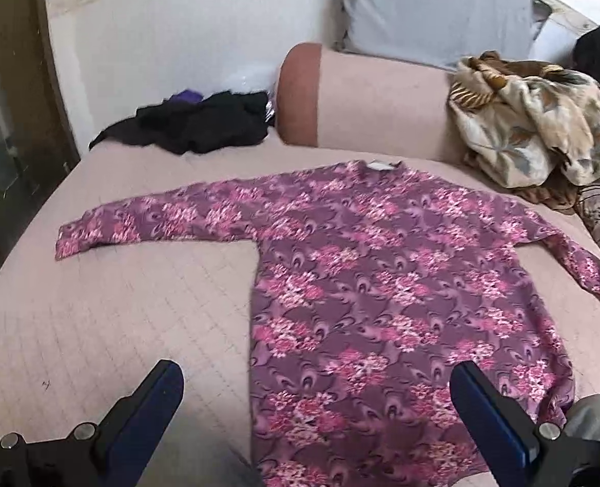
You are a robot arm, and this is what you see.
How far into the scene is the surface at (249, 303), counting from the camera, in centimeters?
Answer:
37.3
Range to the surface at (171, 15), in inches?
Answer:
26.6
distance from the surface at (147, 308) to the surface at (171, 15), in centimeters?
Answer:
82.5
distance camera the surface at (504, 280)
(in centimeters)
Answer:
40.8
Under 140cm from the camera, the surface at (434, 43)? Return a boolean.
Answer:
True
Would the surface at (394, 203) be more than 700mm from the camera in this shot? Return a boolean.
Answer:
False
